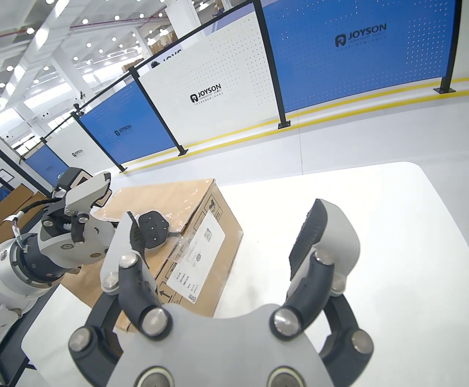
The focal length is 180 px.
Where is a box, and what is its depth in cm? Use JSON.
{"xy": [184, 203], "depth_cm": 29.8}
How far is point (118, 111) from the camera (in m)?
2.352
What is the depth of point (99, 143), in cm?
285.0
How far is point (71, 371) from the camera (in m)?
0.342
